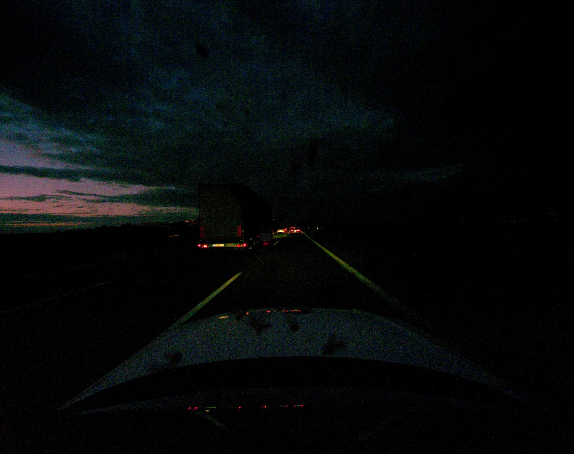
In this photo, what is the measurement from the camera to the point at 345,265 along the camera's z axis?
27.5 ft

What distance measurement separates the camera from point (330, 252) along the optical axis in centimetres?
1262

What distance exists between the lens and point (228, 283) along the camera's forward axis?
5878 mm

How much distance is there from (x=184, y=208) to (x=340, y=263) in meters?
7.70

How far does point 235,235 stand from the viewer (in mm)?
10480

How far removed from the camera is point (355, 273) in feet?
22.5

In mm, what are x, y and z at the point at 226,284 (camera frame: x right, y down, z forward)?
(-1734, 1557, 5771)

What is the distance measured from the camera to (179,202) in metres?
10.4

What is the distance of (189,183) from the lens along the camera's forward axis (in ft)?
34.2

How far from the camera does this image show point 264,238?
21.2 metres

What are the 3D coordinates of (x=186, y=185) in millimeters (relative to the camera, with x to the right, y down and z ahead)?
(-5104, -1959, 10525)

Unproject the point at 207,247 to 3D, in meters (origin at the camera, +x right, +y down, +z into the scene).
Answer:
(-4.13, 1.08, 10.61)

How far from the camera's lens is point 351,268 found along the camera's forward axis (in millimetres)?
7609

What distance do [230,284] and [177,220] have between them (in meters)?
6.19

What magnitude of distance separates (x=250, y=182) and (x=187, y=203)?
3.27 m
